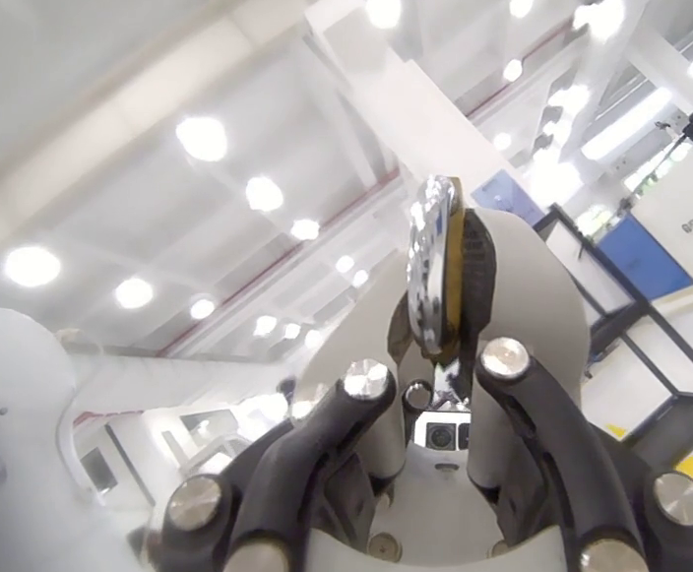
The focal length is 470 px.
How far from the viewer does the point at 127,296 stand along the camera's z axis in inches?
220.52

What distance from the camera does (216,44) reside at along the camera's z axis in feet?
12.625

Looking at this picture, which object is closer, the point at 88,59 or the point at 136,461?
the point at 88,59

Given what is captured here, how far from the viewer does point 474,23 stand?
478.2 cm

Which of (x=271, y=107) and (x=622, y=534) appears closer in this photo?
(x=622, y=534)

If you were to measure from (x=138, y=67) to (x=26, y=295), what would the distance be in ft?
7.665

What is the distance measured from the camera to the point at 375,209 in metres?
6.038

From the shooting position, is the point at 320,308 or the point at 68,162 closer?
the point at 68,162

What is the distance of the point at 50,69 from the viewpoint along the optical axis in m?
3.977

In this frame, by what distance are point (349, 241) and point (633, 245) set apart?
3502mm

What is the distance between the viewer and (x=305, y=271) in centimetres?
647.3

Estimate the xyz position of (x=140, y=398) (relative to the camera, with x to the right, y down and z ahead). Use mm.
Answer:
(-2163, 1198, 5623)

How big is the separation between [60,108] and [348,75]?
7.450ft

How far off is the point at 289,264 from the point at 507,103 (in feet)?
11.013

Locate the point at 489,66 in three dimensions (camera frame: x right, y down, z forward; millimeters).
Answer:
(1658, -2614, 5329)

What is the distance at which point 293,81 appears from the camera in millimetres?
4553

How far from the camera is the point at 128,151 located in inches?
157.64

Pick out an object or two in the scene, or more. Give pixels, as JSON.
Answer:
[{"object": "lock", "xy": [429, 241]}]
